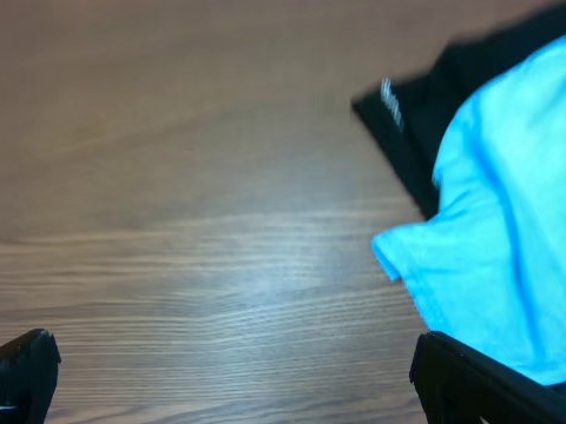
Which direction, left or right, would you tug the light blue T-shirt at (504, 265) to get it farther from the middle of the image?
=> Right
Which way should the camera turn, left or right, for the light blue T-shirt at (504, 265) to still be visible after whatever is at the centre of the current view has left the frame?
=> Right
